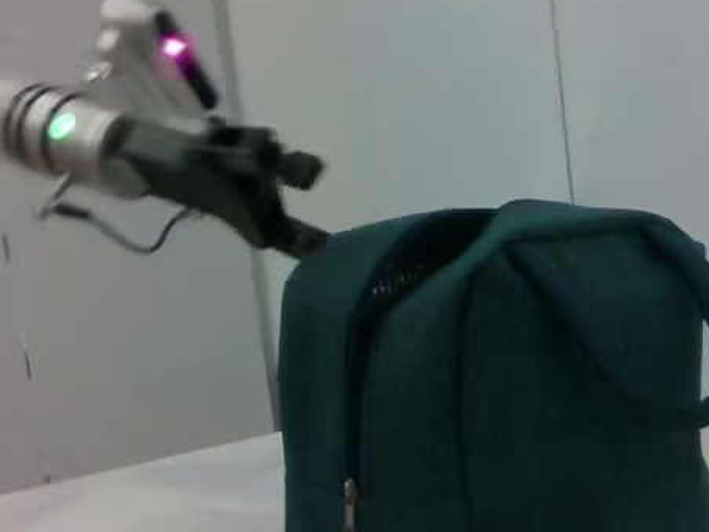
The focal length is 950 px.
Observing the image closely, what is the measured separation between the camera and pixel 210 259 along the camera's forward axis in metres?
1.293

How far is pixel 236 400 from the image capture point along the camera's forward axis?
1.327 m

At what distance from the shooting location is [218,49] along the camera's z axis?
1.293m

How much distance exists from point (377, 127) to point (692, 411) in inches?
24.53

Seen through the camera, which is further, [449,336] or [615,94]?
[615,94]

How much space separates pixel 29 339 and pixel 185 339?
193mm

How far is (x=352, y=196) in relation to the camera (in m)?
1.078

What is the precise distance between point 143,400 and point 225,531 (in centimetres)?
68.8

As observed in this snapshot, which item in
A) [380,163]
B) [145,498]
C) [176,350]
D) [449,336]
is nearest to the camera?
[449,336]

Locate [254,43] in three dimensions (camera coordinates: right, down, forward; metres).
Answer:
(-0.123, -0.276, 1.208)

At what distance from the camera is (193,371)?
129.4 cm

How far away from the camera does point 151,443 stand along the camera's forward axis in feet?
4.187

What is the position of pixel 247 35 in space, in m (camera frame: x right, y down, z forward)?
(-0.134, -0.289, 1.222)

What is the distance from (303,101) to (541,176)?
0.409 metres

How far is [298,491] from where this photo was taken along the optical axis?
0.412 meters

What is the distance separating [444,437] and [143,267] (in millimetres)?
944

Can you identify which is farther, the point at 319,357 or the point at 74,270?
the point at 74,270

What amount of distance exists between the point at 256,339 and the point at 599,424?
962 millimetres

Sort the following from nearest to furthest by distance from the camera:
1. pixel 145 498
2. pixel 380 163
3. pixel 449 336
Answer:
pixel 449 336
pixel 145 498
pixel 380 163

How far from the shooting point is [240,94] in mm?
1274

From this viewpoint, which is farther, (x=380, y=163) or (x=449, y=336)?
(x=380, y=163)

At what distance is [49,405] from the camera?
1219 mm

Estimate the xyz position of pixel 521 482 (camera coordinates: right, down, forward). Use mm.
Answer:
(67, 87, 376)
